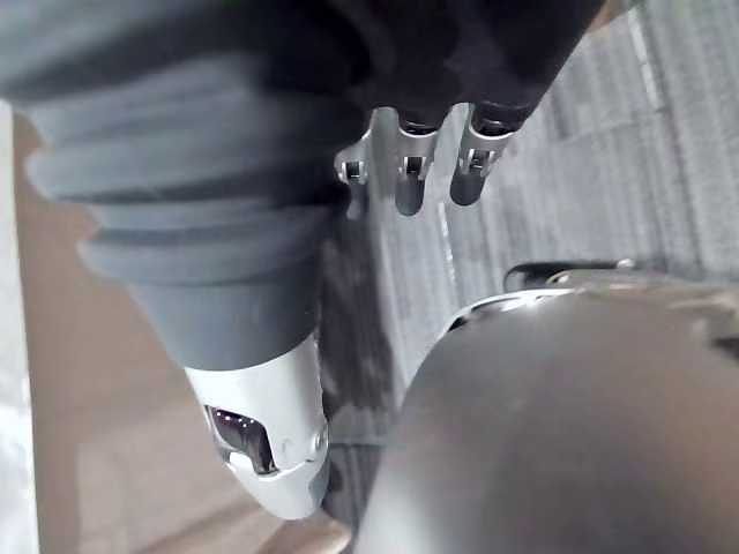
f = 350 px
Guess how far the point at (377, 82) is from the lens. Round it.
6 cm.

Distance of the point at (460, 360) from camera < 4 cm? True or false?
False.

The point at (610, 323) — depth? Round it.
9 cm.

